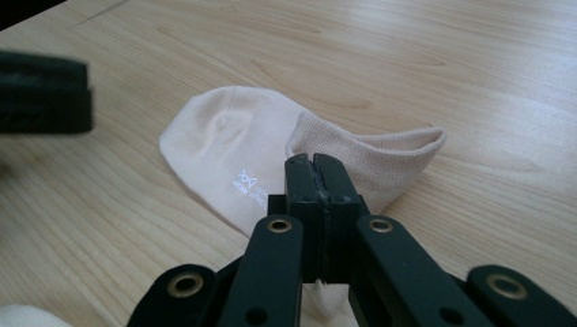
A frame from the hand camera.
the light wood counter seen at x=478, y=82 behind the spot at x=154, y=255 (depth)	48 mm
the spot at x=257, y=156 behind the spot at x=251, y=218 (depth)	26 mm
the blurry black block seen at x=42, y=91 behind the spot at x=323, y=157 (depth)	25 mm
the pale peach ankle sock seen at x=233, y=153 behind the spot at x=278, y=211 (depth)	82 mm
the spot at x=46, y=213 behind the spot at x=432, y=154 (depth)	38 mm
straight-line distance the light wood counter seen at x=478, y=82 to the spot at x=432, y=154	100 mm
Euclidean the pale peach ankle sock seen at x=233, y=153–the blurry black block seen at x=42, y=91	90 mm
